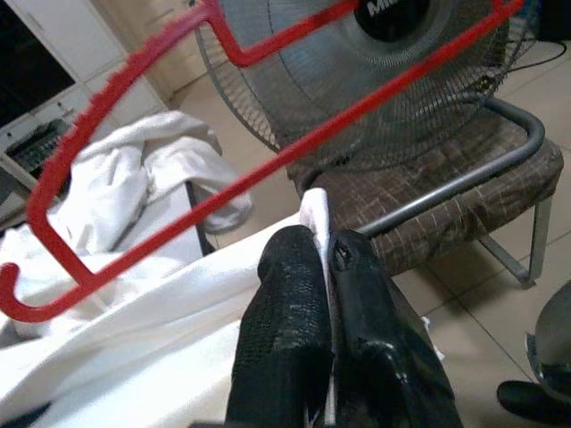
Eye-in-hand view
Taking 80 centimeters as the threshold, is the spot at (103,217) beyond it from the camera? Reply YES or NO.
NO

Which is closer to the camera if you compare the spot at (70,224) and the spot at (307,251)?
the spot at (307,251)

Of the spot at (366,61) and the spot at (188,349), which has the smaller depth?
the spot at (188,349)

